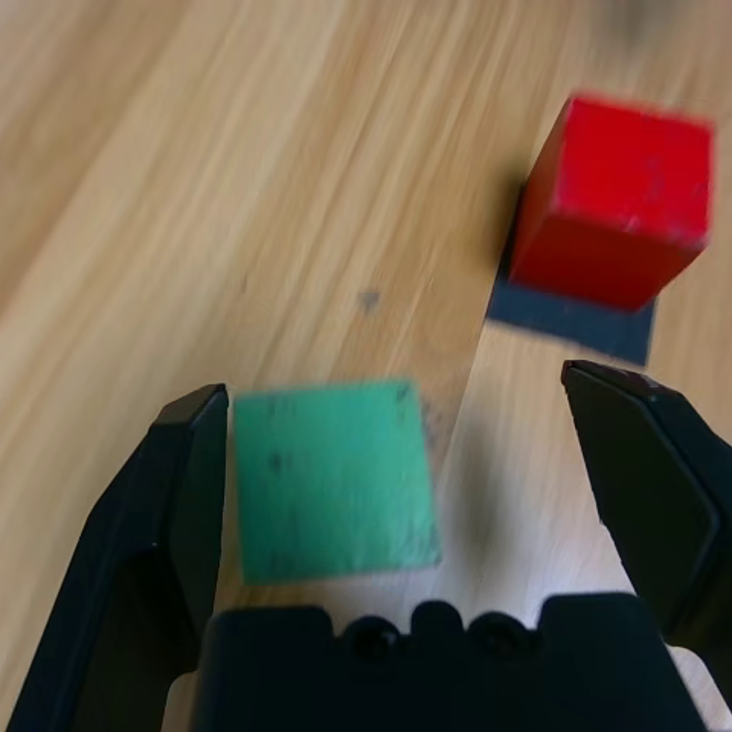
If a printer prints this photo starting from its bottom edge, which of the green block seen at (x=331, y=464) or the red block seen at (x=616, y=199) gets printed first? the green block
Suppose a light puff of air blows the red block seen at (x=616, y=199) slightly toward the camera's left. Do the red block seen at (x=616, y=199) and the green block seen at (x=331, y=464) end up further apart or closer together? closer together
Pick the item nearer the photo's left edge: the red block seen at (x=616, y=199) or the green block seen at (x=331, y=464)? the green block
